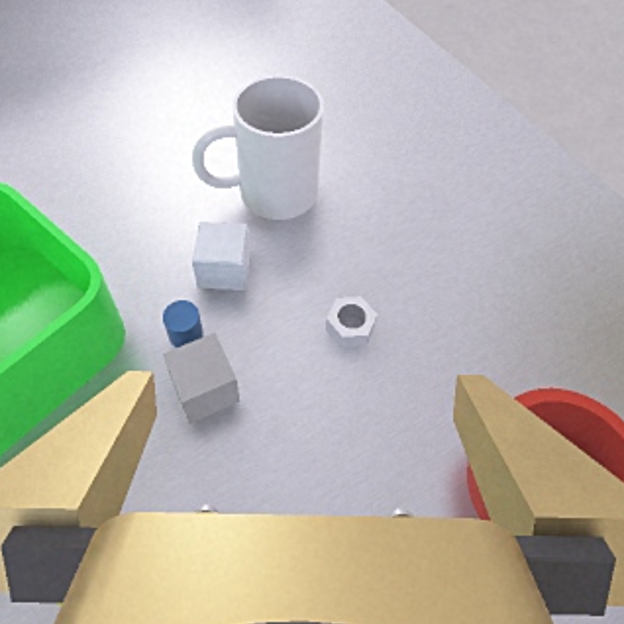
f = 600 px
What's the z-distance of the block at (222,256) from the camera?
43.4 cm
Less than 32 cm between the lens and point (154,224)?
No
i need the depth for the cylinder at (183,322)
41.7 cm
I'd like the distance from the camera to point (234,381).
38.9 cm
